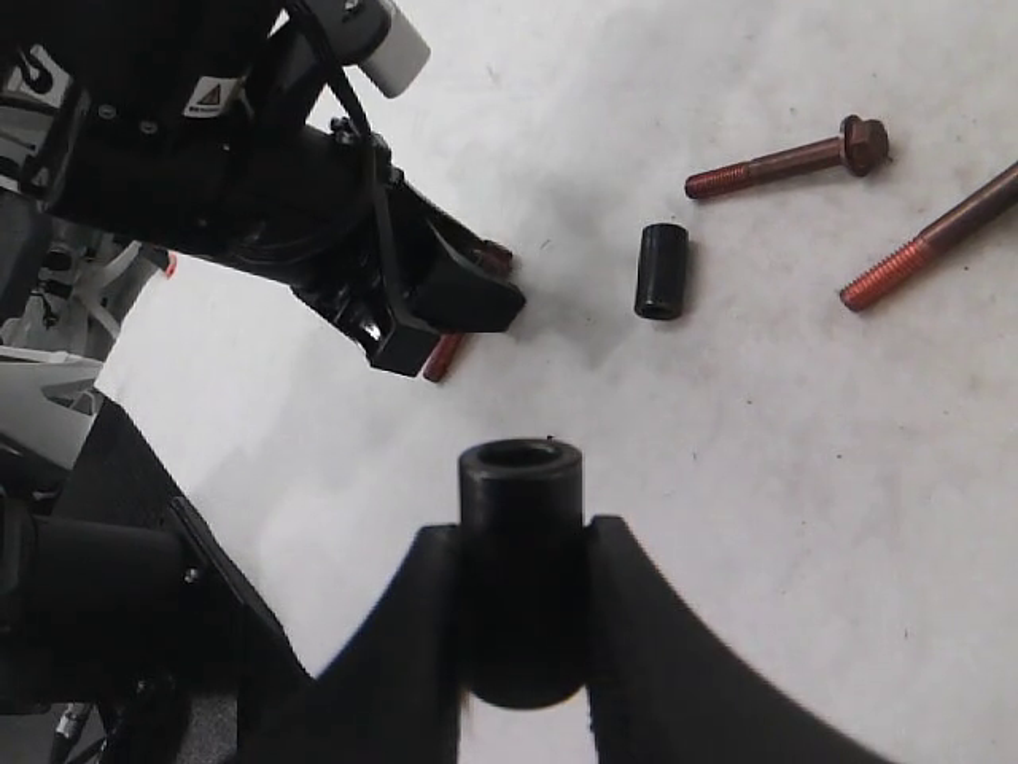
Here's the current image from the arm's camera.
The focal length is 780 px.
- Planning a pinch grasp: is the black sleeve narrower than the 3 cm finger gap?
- Yes.
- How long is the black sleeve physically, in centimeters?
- About 3.7 cm.
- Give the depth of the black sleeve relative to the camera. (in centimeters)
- About 10.5 cm.
